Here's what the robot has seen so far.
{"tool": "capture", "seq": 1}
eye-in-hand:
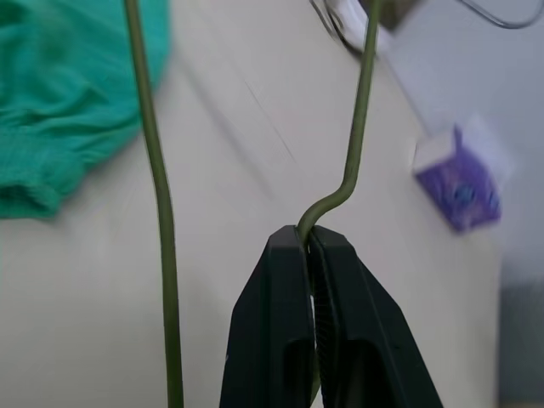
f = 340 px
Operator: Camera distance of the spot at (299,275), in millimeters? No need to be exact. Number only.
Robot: 69
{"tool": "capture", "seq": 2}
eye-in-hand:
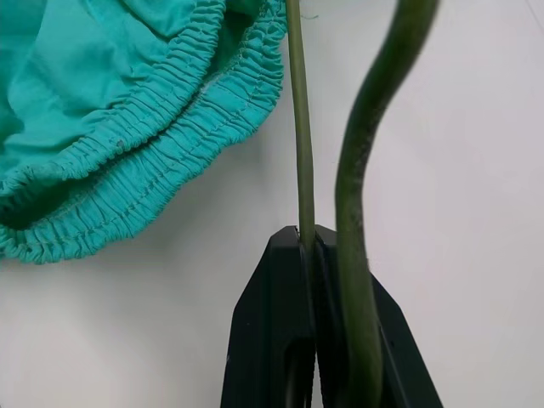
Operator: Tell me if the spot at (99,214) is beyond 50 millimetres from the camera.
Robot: yes
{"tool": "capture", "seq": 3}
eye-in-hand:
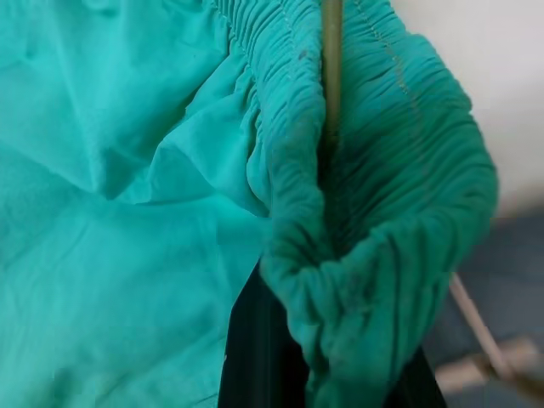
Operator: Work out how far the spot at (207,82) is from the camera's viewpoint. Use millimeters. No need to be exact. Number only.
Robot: 103
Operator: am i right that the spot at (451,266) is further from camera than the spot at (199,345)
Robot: no
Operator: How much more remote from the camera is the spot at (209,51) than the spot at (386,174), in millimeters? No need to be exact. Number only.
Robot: 35
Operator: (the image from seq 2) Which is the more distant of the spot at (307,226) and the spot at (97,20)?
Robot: spot at (97,20)
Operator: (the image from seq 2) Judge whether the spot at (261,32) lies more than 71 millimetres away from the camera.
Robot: yes
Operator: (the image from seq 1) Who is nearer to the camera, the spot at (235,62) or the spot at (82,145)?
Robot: spot at (82,145)
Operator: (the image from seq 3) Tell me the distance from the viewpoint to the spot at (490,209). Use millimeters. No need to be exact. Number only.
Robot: 70
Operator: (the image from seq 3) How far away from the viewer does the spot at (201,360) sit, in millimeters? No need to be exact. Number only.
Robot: 100
